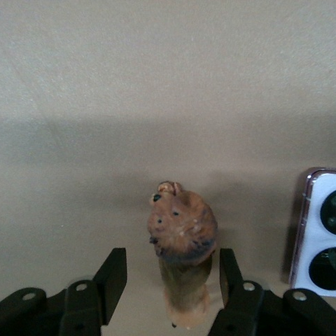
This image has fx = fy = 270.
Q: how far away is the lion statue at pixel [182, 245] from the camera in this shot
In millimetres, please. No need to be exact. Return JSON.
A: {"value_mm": 126}
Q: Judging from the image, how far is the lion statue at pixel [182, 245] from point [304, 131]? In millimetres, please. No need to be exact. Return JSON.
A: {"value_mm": 105}
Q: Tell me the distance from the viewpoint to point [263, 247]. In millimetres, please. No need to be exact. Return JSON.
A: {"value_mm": 184}
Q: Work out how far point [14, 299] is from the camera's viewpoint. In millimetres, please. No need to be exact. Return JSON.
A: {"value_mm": 109}
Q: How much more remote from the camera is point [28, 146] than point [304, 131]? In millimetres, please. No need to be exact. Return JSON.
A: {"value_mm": 33}
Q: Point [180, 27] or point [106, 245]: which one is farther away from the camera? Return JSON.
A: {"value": "point [106, 245]"}
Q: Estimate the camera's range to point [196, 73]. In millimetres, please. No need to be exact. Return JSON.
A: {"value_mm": 166}
